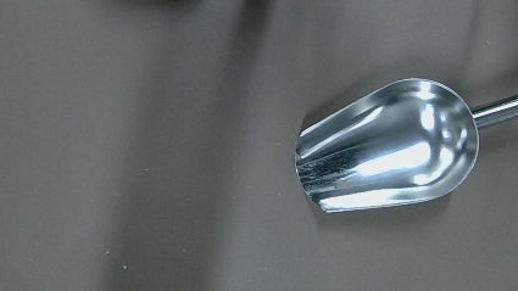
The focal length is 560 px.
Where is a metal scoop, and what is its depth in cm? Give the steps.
Pixel: (401, 146)
Opposite edges: (436, 83), (455, 188)
Span in pixels = sqrt((455 - 436)^2 + (188 - 83)^2) = 107 px
Physical span ≈ 8.4 cm
Distance from the camera = focal length * physical span / span in pixels = 560 * 8.4 / 107 = 44.0 cm
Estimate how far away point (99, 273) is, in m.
0.47
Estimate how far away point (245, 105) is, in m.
0.49
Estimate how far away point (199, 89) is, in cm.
48.6
